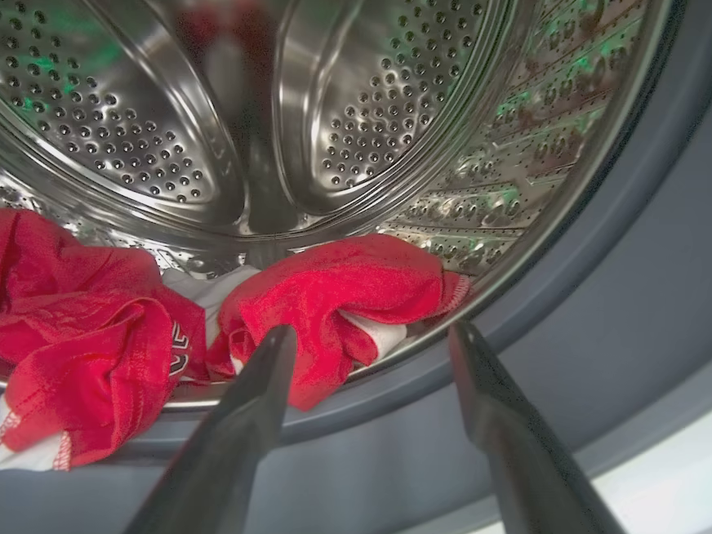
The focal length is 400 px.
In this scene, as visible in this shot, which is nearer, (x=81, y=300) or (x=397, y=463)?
(x=397, y=463)

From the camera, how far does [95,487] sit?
0.501 feet

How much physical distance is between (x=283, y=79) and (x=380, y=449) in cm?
33.9

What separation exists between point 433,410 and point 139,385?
125 mm

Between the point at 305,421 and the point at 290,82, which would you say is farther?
the point at 290,82

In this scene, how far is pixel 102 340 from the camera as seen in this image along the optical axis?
16.9 cm

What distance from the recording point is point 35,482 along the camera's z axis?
0.148m

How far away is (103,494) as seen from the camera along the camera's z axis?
0.151 meters

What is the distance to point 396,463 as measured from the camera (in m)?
0.142

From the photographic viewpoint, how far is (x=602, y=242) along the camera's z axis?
0.355ft

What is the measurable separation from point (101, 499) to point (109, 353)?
0.058m

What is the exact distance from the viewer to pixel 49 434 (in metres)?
0.154

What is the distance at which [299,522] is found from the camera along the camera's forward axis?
14.3 cm

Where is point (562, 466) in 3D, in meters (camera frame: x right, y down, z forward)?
(0.033, 0.032, 0.060)

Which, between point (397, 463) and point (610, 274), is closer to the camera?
point (610, 274)

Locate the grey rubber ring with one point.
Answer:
[706, 229]

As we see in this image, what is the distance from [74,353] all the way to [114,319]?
0.068 feet

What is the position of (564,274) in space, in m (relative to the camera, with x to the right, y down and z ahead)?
(0.063, 0.003, 0.117)
